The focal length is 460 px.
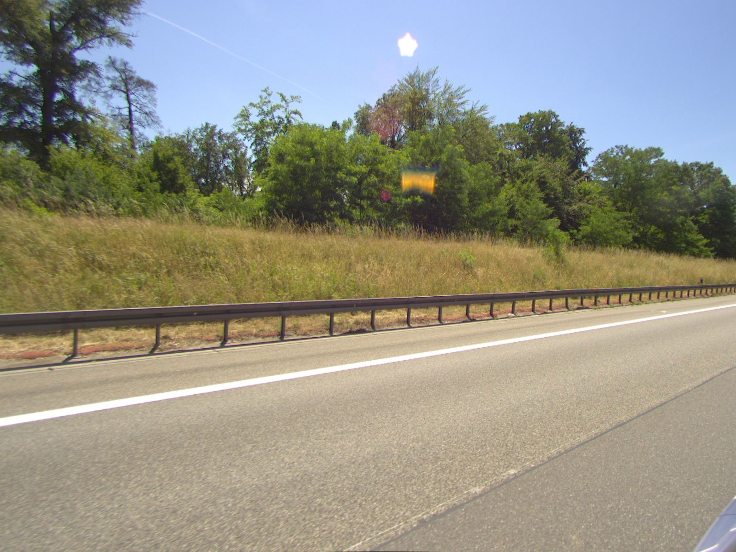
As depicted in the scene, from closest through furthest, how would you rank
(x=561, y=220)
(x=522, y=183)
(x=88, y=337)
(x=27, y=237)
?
(x=88, y=337)
(x=27, y=237)
(x=522, y=183)
(x=561, y=220)

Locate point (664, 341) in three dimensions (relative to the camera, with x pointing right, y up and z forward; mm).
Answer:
(6496, -1378, 9801)

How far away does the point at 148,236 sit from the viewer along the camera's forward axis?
41.3 ft

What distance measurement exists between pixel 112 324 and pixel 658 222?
212ft

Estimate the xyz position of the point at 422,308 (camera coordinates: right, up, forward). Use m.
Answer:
(1.78, -1.02, 14.98)

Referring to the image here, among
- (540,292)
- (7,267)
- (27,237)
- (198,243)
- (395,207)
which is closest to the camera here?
(7,267)

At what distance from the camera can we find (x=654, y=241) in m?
58.1

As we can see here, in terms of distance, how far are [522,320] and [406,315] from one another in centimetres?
371

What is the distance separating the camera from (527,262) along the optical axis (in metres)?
22.5

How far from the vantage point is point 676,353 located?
8277 millimetres

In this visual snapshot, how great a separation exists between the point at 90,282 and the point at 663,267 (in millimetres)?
35781

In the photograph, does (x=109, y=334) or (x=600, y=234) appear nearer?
(x=109, y=334)

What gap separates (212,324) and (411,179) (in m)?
23.2

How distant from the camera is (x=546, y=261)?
80.0 ft

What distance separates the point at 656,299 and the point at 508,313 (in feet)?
44.3

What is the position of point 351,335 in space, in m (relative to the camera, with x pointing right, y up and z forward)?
(-0.38, -1.38, 11.03)

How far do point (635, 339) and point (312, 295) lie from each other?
26.9 feet

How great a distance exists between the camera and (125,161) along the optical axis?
39328mm

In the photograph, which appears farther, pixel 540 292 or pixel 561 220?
pixel 561 220

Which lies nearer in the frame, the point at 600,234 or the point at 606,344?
the point at 606,344

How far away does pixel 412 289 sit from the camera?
1559 centimetres

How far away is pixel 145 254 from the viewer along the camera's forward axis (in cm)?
1133

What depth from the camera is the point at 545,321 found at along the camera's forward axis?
45.5 feet
